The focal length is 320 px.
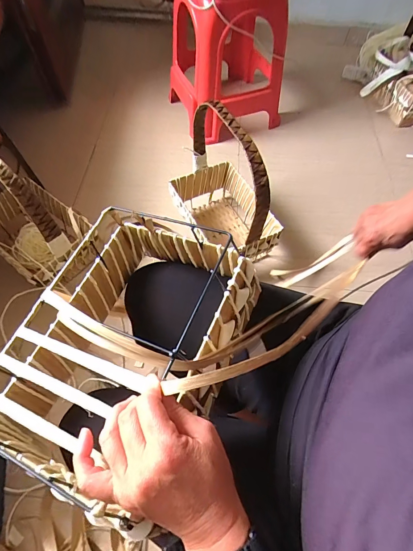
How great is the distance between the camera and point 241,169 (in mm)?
1314

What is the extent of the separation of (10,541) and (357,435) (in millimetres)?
837

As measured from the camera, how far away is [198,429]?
0.263 meters

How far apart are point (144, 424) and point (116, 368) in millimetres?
83

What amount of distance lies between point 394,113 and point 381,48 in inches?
14.24

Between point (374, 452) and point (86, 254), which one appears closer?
point (374, 452)

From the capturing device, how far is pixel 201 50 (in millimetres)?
1175

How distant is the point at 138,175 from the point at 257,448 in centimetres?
116.5

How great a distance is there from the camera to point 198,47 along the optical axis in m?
1.200

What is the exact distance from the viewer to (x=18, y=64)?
4.571 feet

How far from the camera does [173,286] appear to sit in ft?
1.694

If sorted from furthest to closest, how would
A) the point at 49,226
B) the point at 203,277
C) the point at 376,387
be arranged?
1. the point at 49,226
2. the point at 203,277
3. the point at 376,387

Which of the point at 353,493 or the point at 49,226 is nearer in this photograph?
the point at 353,493

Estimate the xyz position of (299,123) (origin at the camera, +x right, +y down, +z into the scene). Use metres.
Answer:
(0.436, -0.717, 1.511)

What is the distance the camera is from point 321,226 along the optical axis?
1.209m

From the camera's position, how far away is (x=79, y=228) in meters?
0.948

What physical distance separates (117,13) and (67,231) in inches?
71.73

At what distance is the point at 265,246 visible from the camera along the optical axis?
3.207 feet

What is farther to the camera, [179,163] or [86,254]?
[179,163]

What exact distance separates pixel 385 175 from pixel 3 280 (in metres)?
1.553

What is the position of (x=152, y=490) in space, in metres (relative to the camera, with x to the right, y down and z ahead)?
(-0.038, 0.150, 0.225)

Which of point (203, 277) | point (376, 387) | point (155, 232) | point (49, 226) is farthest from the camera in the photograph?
point (49, 226)

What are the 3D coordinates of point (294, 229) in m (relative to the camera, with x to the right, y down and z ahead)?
(0.321, -0.169, 1.174)
